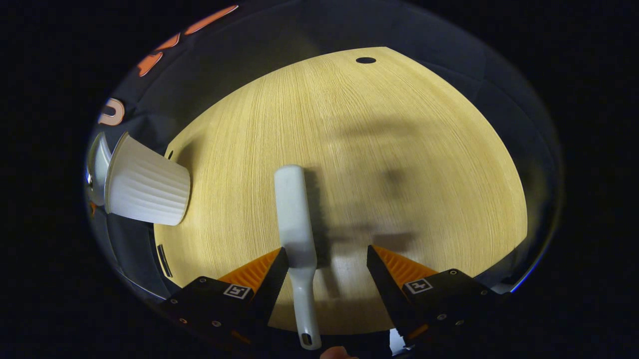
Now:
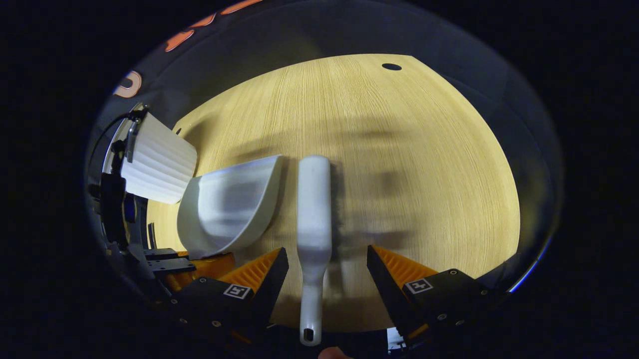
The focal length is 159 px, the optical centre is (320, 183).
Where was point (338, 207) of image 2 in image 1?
[322, 213]
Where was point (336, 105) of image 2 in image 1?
[312, 109]
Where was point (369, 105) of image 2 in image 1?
[345, 104]
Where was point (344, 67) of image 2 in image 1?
[318, 68]
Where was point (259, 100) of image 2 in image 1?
[239, 114]
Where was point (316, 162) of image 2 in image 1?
[289, 172]
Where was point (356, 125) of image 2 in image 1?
[333, 127]
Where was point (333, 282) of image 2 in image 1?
[328, 286]
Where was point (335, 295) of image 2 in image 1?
[332, 298]
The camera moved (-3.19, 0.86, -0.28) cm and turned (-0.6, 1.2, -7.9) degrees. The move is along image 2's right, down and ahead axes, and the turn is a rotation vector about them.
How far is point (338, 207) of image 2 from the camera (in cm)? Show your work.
Match in image 1: (322, 213)
Lens distortion: small
With the camera's turn undone = (322, 213) rotated by (0.6, -1.2, 7.9) degrees = (315, 211)
Shift in x = 315 - 338 = -23 px
Pixels from centre = 315 - 320 = -5 px
Depth = (focal length · move right - pixels from centre · move ahead) / shift = (159 · (-3.19) - (-5) · (-0.28)) / (-23) = (-507.21 - 1.4) / (-23) = -508.61 / (-23) = 22.1 cm
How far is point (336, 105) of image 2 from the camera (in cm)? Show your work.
Match in image 1: (312, 109)
Lens distortion: too large to triangulate
Depth by eye ≈ 29.6 cm
